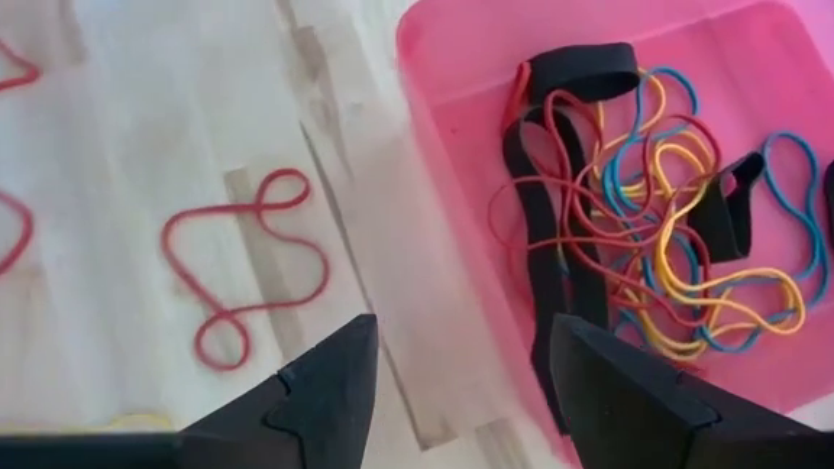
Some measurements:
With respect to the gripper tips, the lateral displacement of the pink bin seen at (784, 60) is 19.0 cm to the right.
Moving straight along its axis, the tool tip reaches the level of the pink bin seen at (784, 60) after 19.2 cm.
